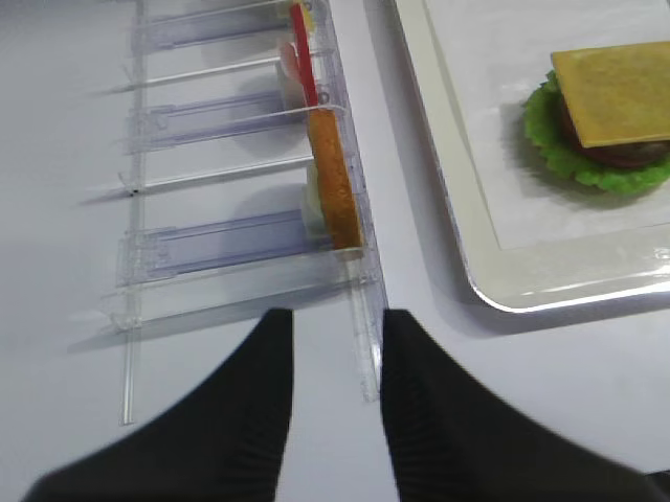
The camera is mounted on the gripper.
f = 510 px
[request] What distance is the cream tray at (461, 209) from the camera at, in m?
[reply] ~0.375 m
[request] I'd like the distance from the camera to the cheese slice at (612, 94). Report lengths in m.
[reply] ~0.353 m
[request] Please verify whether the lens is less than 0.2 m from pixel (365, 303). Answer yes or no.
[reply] No
